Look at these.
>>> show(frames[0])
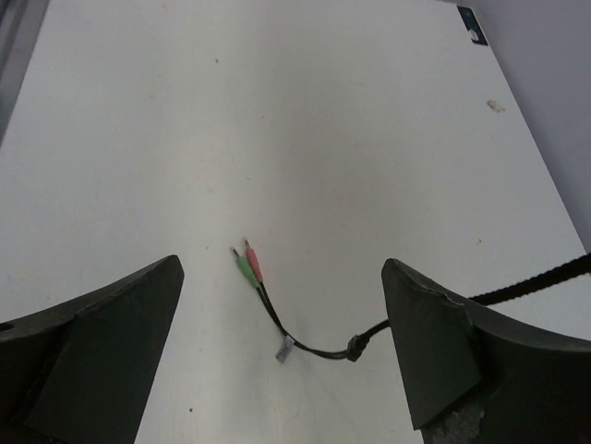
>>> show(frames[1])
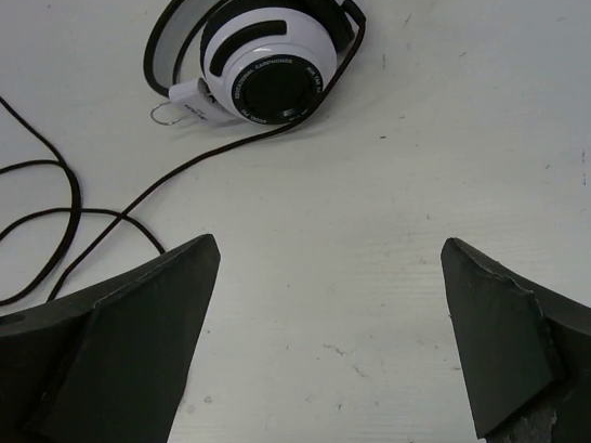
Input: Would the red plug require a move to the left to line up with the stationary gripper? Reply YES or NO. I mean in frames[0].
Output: NO
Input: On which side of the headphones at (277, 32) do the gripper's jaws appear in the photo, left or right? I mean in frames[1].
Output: right
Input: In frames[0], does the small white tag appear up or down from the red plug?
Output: down
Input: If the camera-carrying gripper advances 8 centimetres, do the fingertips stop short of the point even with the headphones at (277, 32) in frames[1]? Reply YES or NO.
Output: YES
